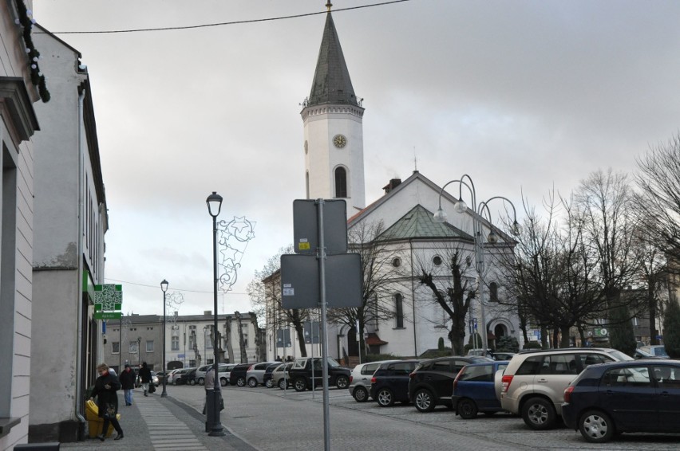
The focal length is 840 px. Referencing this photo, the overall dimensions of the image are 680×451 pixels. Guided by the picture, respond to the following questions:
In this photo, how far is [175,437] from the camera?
1914cm

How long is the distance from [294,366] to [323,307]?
3391cm

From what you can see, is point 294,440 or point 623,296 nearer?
point 294,440

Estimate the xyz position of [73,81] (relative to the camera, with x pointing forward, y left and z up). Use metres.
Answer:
(19.58, 6.19, 3.35)

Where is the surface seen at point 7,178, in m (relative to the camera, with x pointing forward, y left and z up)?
(9.48, 3.75, 0.53)

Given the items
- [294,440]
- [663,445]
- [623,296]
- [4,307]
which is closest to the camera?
[4,307]

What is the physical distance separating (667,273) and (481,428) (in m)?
21.0

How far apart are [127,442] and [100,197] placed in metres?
17.6

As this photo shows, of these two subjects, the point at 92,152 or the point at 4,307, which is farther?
the point at 92,152

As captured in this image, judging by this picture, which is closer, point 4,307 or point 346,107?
point 4,307

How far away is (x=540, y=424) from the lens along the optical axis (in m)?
17.4

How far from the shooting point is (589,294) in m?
35.7

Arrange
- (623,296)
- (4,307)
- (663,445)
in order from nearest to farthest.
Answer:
(4,307), (663,445), (623,296)

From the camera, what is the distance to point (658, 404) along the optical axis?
559 inches

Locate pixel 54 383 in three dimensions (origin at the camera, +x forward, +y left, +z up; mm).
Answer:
(17969, 6091, -3382)

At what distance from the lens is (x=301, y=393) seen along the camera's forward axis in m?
39.8

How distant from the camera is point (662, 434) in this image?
15.6 metres

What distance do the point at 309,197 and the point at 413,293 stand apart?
50.5ft

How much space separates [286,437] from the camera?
1805 centimetres

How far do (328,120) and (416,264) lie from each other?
619 inches

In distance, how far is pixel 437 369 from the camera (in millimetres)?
23922

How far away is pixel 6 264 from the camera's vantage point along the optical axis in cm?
916

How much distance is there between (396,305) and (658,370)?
51.4 meters
